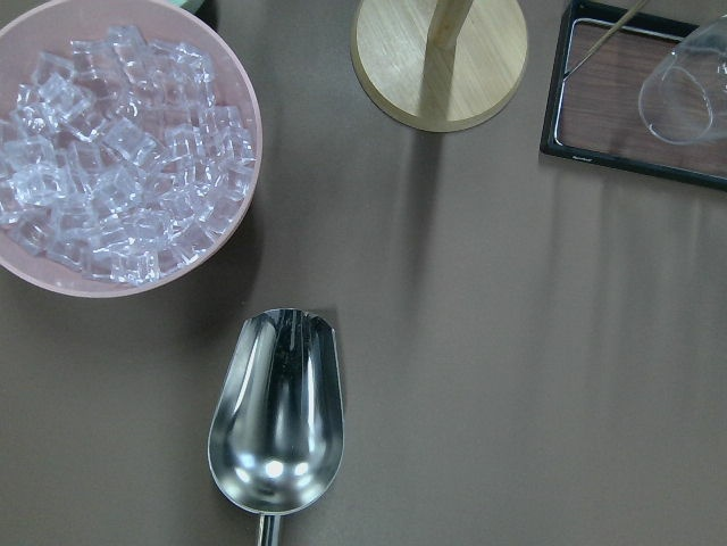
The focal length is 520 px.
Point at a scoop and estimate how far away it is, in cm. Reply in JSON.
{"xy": [276, 432], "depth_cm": 38.8}
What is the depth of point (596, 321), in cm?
43.5
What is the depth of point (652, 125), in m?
0.401
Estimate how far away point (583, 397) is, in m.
0.430
